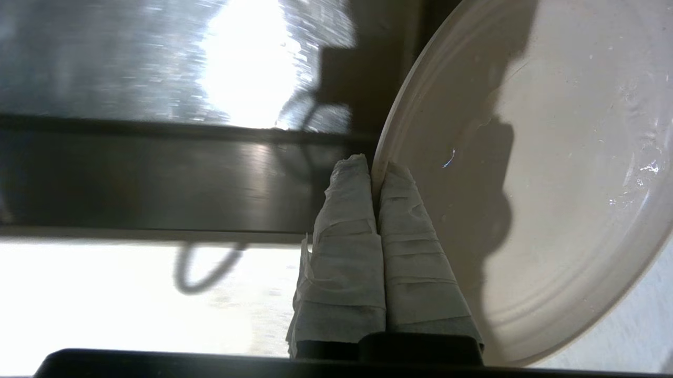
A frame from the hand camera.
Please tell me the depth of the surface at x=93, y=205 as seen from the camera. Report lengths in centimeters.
Approximately 19.3 cm.
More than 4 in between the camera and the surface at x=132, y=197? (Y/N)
Y
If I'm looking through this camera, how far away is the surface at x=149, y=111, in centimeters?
About 21.9 cm from the camera.
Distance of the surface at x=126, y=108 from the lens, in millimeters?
Depth: 219 mm.
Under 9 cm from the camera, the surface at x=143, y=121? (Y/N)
N
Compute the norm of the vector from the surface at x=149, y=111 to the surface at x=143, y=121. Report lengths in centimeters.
Roughly 0.7 cm in a straight line.
